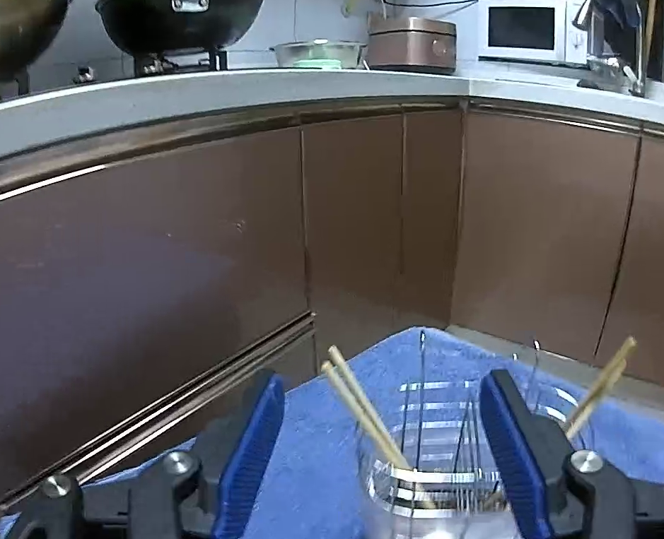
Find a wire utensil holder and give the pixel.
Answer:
(438,516)

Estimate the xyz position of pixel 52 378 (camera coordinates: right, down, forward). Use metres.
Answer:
(-0.301, 0.114, 0.383)

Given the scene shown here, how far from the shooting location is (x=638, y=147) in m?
0.765

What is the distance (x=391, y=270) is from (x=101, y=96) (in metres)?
0.679

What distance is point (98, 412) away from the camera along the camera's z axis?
436 mm

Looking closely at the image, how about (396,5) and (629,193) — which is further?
(396,5)

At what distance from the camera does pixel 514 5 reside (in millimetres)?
1240

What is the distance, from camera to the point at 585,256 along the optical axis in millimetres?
937

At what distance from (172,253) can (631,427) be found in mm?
550

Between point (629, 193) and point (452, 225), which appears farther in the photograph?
point (452, 225)

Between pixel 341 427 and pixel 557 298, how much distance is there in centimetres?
83.9

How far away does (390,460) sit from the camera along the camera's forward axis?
0.240 meters

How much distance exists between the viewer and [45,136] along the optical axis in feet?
1.053

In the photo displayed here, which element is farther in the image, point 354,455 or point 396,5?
point 396,5

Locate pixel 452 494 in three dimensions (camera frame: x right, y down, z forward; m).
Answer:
(0.070, 0.139, 0.233)

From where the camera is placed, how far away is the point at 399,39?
4.174ft

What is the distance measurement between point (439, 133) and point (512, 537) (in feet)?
2.835

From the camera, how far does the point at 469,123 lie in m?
1.019
